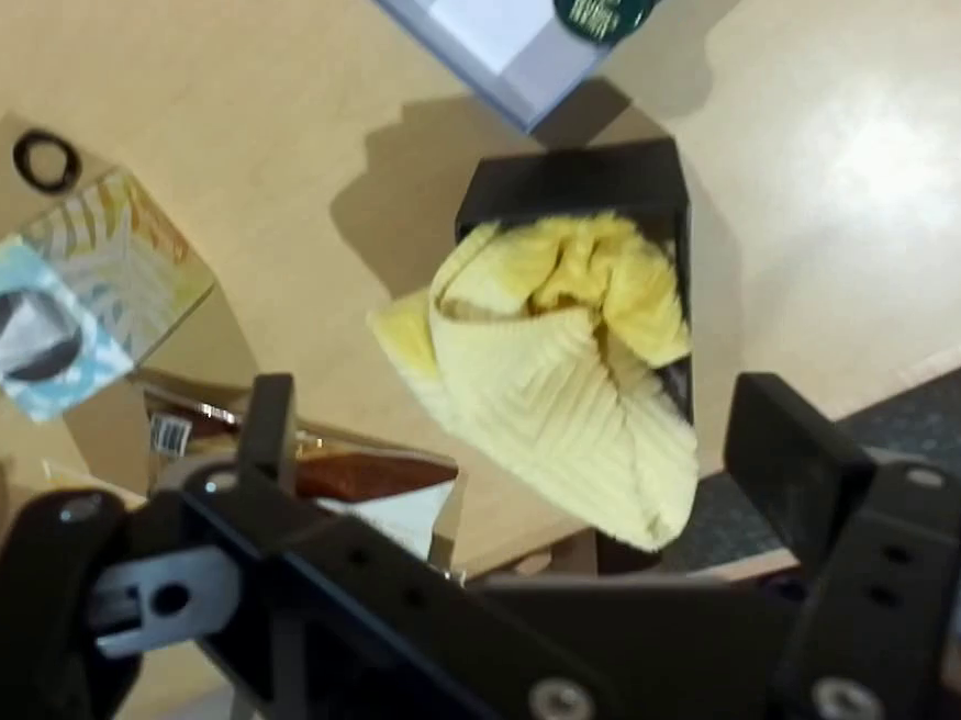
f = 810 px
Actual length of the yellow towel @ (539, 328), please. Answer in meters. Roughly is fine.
~0.21 meters

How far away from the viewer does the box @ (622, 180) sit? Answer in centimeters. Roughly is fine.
~45 centimeters

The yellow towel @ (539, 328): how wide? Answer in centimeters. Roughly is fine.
~13 centimeters

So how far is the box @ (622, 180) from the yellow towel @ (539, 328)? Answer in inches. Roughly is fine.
~4 inches

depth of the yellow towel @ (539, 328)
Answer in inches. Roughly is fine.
~18 inches

